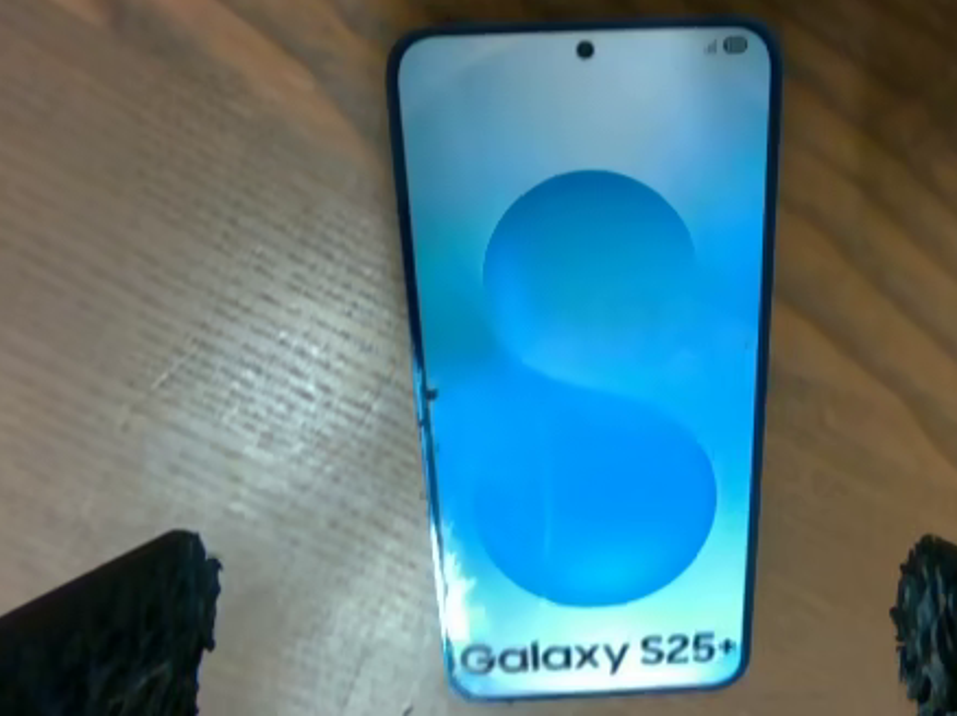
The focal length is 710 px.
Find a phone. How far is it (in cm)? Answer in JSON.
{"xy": [588, 134], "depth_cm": 13.9}
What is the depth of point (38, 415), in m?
0.159
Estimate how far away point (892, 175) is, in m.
0.154
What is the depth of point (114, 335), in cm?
15.5
